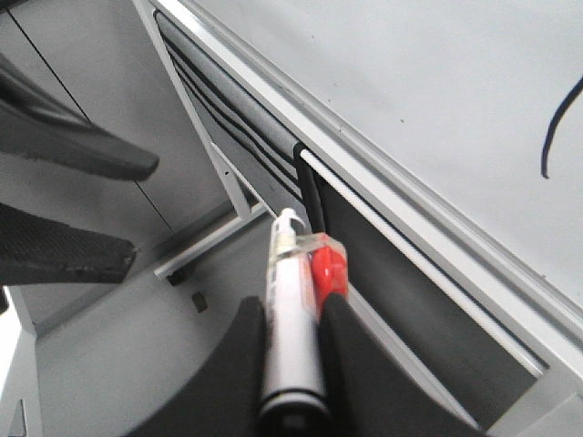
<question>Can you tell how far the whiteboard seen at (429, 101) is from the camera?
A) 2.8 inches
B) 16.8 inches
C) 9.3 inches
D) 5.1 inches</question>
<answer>C</answer>
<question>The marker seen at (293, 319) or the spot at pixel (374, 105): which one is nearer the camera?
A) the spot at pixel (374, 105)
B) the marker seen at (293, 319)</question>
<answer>B</answer>
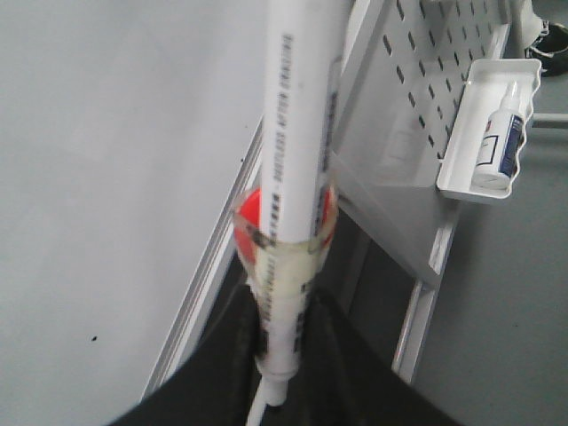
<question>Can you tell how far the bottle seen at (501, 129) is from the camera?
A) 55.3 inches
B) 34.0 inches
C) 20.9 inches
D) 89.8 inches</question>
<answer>C</answer>
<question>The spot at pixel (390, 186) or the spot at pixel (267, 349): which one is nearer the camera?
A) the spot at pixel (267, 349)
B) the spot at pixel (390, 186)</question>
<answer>A</answer>
